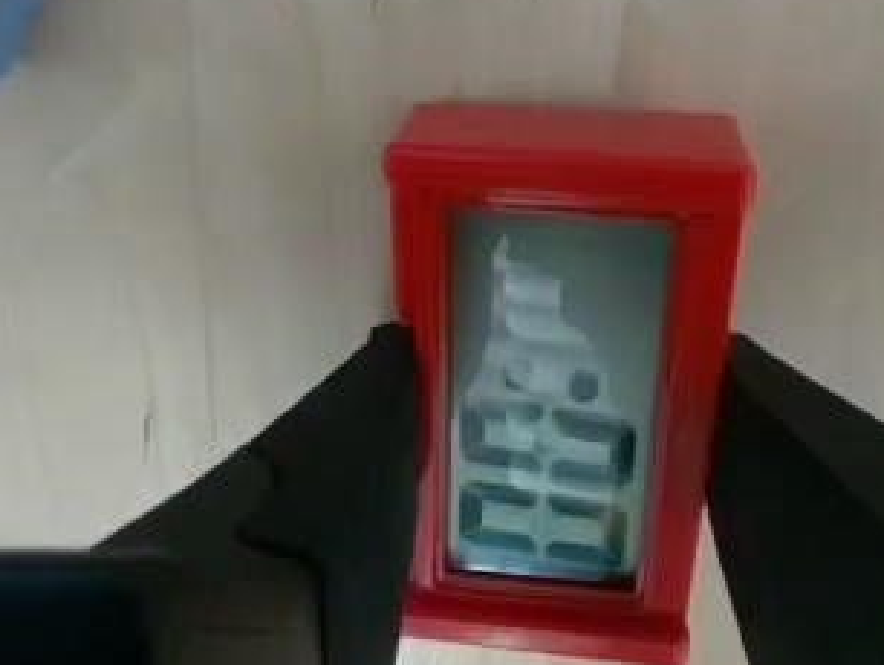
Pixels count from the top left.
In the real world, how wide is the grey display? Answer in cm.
2.2 cm
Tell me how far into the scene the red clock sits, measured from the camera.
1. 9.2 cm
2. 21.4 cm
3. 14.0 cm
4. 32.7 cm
1
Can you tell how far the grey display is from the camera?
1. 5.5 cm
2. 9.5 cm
2
